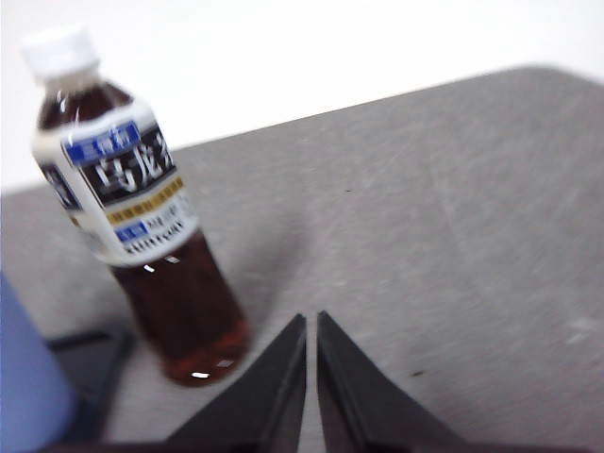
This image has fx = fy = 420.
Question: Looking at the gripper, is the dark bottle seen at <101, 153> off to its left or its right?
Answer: left

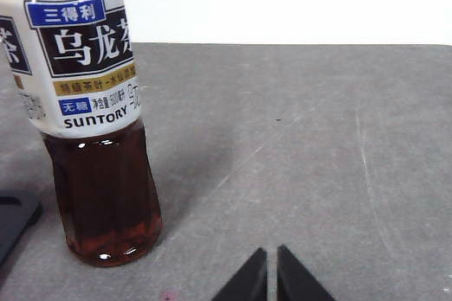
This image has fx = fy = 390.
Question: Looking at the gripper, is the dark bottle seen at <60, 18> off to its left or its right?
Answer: left

